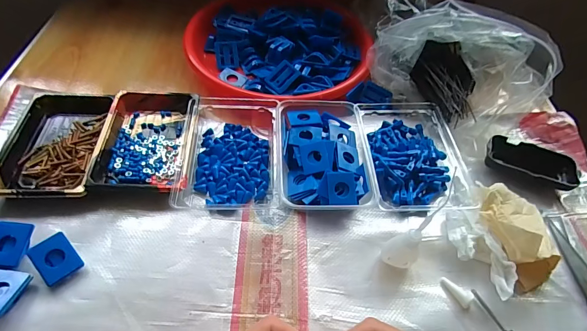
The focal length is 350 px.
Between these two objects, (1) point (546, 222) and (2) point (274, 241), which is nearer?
(2) point (274, 241)

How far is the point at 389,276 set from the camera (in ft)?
1.23

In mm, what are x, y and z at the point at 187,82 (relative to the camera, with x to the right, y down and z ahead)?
(-165, -128, 543)

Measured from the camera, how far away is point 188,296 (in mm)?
345

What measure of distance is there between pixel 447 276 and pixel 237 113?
340 mm

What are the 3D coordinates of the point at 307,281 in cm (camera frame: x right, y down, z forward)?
(1.4, 11.9, 35.9)

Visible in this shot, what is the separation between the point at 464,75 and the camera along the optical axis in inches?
21.10

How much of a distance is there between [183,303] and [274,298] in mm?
89

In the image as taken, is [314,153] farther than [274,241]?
Yes

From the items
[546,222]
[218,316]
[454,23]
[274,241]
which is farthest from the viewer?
[454,23]

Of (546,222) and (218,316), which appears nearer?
(218,316)

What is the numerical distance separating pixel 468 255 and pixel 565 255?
125 mm

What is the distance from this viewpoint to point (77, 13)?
641 millimetres

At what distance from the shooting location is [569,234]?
417 millimetres

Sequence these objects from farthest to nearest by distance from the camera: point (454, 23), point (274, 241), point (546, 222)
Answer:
point (454, 23) > point (546, 222) > point (274, 241)

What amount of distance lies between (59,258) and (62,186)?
101mm

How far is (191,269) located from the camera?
1.184ft

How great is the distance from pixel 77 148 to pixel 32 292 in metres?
0.18

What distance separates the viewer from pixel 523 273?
1.196 feet

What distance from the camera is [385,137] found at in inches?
18.78

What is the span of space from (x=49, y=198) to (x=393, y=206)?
0.40 meters

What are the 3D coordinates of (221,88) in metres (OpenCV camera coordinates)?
(-0.106, -0.114, 0.519)

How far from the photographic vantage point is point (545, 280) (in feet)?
1.24
